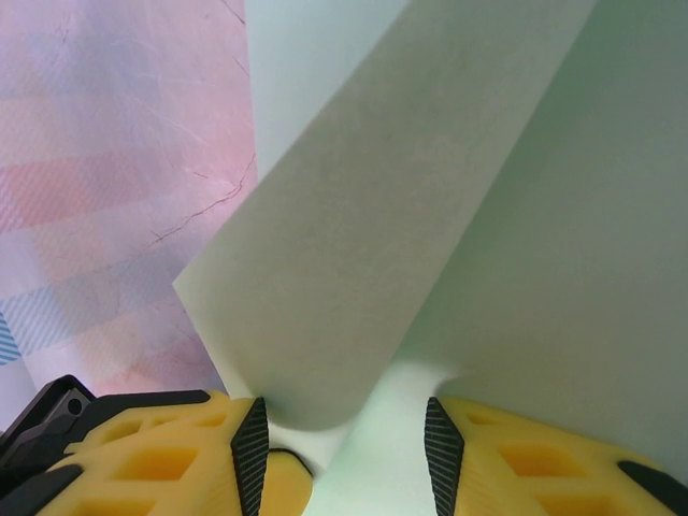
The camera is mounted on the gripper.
Question: How far is the surface at (292, 286) from where the picture was taken (m)?
Answer: About 0.086 metres.

Question: How far does the green sheet at (356, 247) sit from the surface at (32, 331) (m)?
Answer: roughly 0.476 metres

Question: Find the real distance, not the image one, between the surface at (492, 63) and the surface at (292, 286). Measure in m.
Answer: About 0.053 metres apart.

